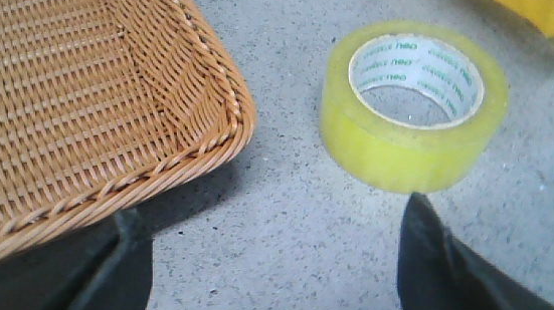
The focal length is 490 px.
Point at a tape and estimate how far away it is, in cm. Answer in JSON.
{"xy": [401, 157], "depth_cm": 28.1}
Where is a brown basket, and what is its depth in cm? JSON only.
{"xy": [107, 98], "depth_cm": 32.8}
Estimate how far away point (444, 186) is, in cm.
30.9
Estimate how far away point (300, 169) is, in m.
0.317
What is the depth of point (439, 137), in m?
0.277
